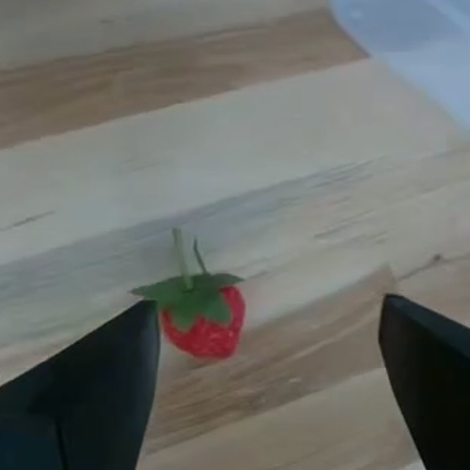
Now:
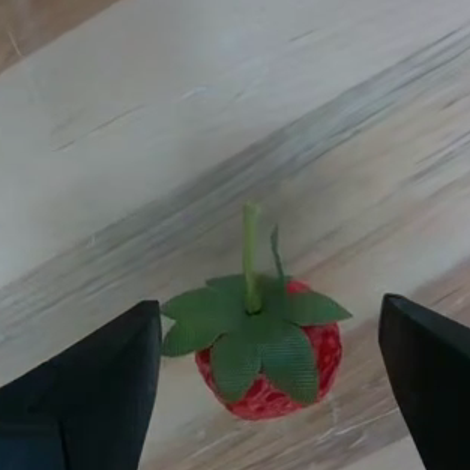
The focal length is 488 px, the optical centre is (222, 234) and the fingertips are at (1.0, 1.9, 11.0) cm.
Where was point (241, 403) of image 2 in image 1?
[189, 334]
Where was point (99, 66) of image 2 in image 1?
[154, 135]
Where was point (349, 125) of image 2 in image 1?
[283, 200]
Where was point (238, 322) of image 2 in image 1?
[182, 296]
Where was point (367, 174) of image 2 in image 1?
[287, 230]
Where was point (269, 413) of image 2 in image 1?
[206, 351]
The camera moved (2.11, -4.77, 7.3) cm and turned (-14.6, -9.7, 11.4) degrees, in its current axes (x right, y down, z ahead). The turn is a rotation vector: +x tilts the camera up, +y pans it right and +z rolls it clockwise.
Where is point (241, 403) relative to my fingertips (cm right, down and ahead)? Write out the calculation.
Match in image 1: (189, 334)
Lens distortion: small
Corrected for the turn = (189, 334) rotated by (14.6, 9.7, -11.4) degrees = (279, 205)
Parallax in y = 205 - 403 = -198 px
Pixels from centre = 205 - 234 = -29 px
Depth = (focal length * move down - pixels from centre * move ahead) / parallax = (488 * (-4.77) - (-29) * 7.3) / (-198) = (-2327.76 - (-211.7)) / (-198) = -2116.06 / (-198) = 10.7 cm
Right of the camera = (x - centre x) * depth / focal length = (241 - 222) * 10.7 / 488 = 0.4 cm
Down from the camera = (y - centre y) * depth / focal length = (403 - 234) * 10.7 / 488 = 3.7 cm
Offset = (right, down, depth) - fingertips = (0.4, 3.7, 10.7) - (1.0, 1.9, 11.0) = (-0.6, 1.8, -0.3) cm
If I closed now, would that point be between the fingertips? maybe
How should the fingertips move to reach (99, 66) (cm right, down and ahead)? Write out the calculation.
Match in image 1: (154, 135)
Lens distortion: small
Corrected for the turn = (154, 135) rotated by (14.6, 9.7, -11.4) degrees = (202, 7)
Parallax in x = 202 - 99 = 103 px
Pixels from centre = 202 - 222 = -20 px
Depth = (focal length * move right - pixels from centre * move ahead) / parallax = (488 * 2.11 - (-20) * 7.3) / 103 = (1029.68 - (-146)) / 103 = 1175.68 / 103 = 11.4 cm
Right of the camera = (x - centre x) * depth / focal length = (99 - 222) * 11.4 / 488 = -2.9 cm
Down from the camera = (y - centre y) * depth / focal length = (66 - 234) * 11.4 / 488 = -3.9 cm
Offset = (right, down, depth) - fingertips = (-2.9, -3.9, 11.4) - (1.0, 1.9, 11.0) = (-3.9, -5.8, 0.4) cm
If I closed now, would that point be between the fingertips? no
